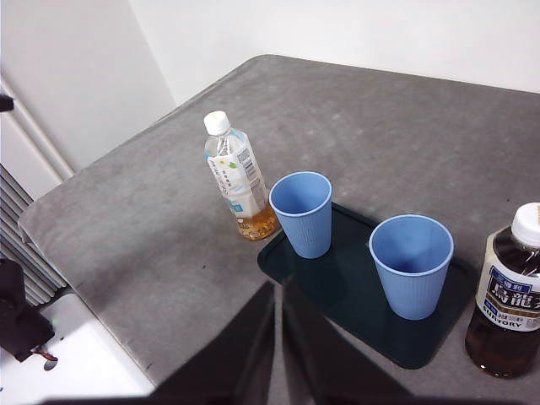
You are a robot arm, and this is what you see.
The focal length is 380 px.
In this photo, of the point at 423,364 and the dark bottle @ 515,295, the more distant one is the point at 423,364.
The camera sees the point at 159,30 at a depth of 138 cm.
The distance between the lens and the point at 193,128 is 90 cm.
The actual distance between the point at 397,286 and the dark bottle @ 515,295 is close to 11 cm.
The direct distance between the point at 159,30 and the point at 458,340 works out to 138 cm.
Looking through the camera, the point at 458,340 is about 43 cm away.
